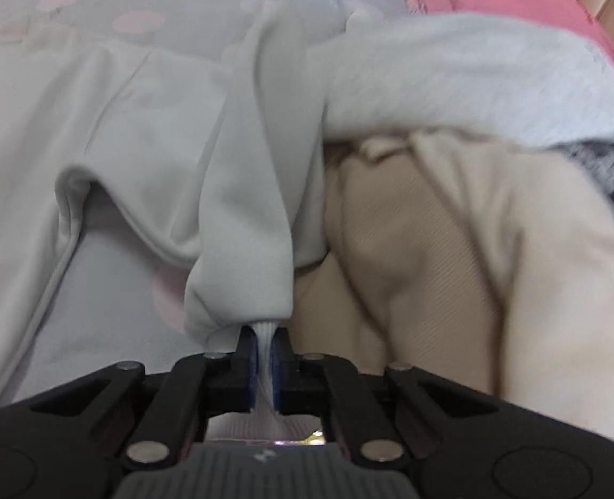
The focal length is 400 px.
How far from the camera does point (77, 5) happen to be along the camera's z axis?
0.427 metres

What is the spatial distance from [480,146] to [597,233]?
74 millimetres

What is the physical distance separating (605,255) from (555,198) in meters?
0.038

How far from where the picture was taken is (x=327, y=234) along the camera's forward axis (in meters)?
0.226

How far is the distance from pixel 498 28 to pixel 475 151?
6.46 inches

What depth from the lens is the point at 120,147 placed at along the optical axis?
0.285 m

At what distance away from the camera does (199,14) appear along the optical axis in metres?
0.462

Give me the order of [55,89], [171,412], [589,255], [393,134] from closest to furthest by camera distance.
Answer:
[171,412] < [589,255] < [393,134] < [55,89]

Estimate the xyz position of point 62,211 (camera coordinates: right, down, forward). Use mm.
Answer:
(-184, -29, 260)

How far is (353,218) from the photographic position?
20.8cm

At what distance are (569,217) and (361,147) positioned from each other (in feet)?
0.385

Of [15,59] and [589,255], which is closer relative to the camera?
[589,255]

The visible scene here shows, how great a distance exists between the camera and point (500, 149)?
0.179 metres

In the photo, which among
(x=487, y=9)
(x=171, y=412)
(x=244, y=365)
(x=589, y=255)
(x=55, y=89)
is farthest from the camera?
(x=487, y=9)

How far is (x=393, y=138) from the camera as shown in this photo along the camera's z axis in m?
0.207

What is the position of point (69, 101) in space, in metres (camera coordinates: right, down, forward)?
(-0.224, -0.143, 0.313)

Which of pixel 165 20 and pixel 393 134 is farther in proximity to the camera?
pixel 165 20

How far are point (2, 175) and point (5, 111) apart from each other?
0.305ft

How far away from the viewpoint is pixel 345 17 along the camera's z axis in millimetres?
540

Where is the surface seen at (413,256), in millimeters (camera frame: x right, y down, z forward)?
(50, 3, 184)

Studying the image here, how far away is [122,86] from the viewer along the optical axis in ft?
1.099

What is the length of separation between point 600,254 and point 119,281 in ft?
0.971

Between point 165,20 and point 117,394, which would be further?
point 165,20
